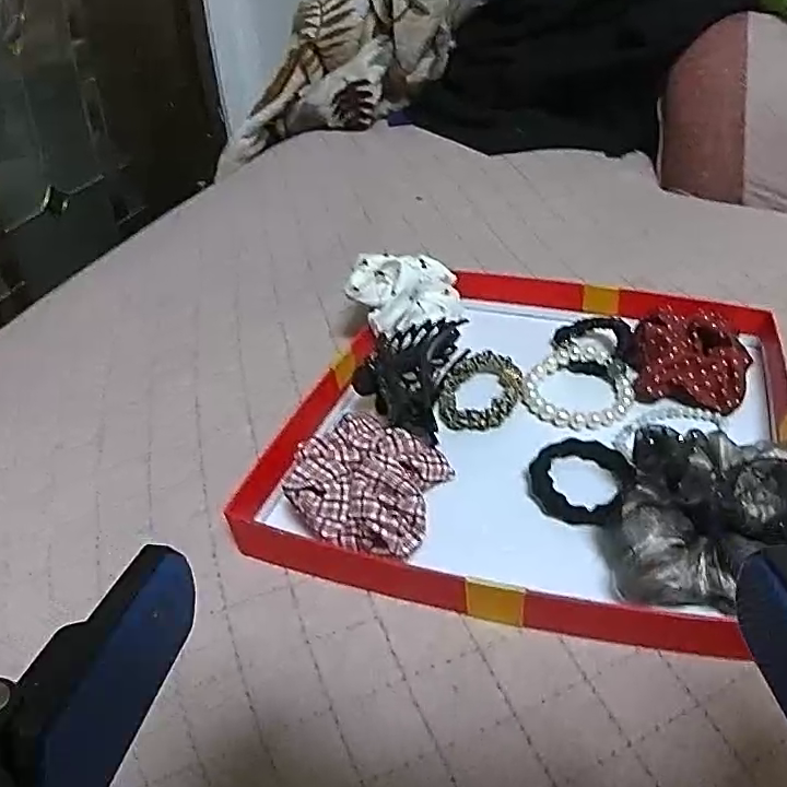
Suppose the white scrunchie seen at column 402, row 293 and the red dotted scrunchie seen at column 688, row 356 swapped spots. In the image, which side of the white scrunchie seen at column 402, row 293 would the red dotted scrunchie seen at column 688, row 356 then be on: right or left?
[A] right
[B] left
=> B
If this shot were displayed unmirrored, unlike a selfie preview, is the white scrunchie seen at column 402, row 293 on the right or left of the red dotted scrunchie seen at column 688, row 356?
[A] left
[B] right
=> A
